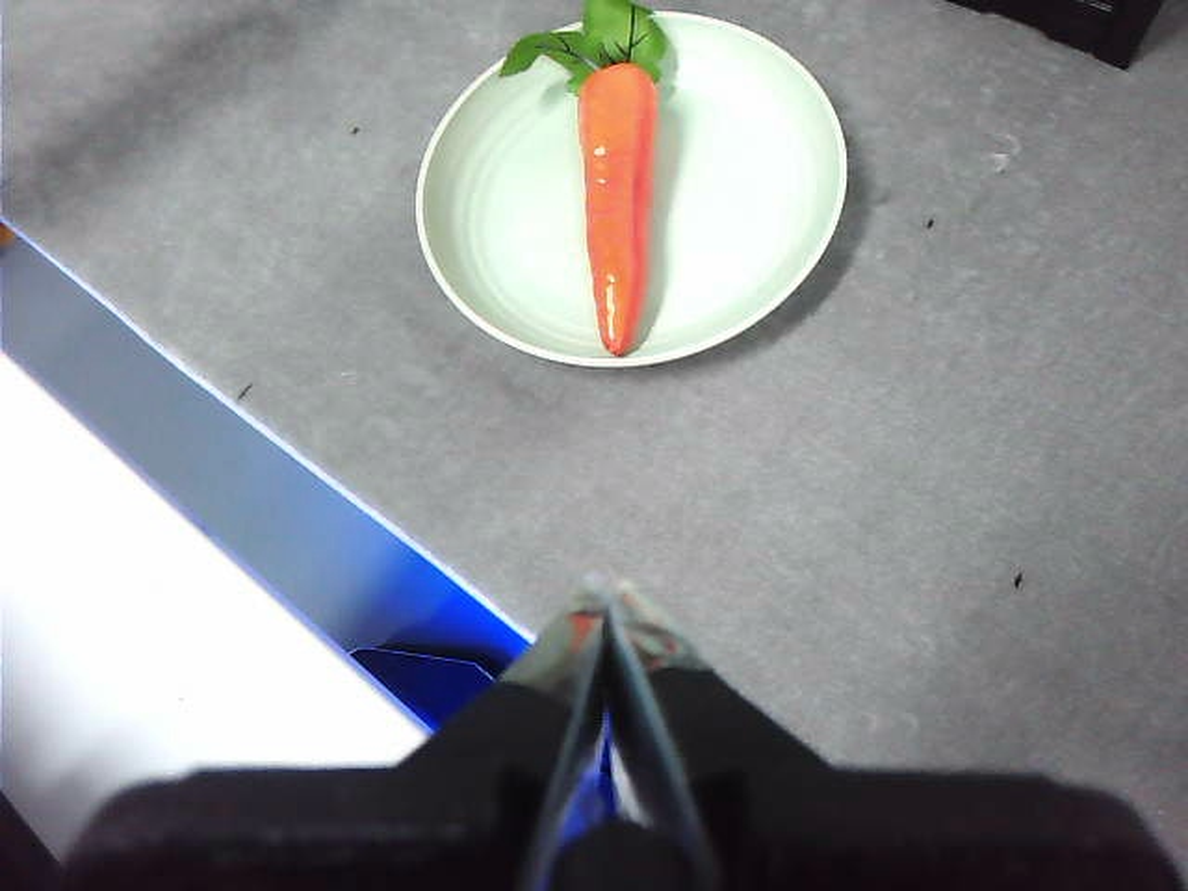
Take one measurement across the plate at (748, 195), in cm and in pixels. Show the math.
Actual span ≈ 19.5 cm
Opposite edges: (427, 259), (839, 133)
Apparent span = √((839 - 427)² + (259 - 133)²) = 431 px
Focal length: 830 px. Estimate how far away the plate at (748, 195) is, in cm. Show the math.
Depth = focal length · actual span / apparent span = 830 · 19.5 / 431 = 37.6 cm
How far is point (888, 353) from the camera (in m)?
0.361
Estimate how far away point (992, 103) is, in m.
0.400
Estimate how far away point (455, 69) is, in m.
0.458
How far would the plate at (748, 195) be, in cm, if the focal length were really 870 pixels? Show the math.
Depth = focal length · actual span / apparent span = 870 · 19.5 / 431 = 39.4 cm
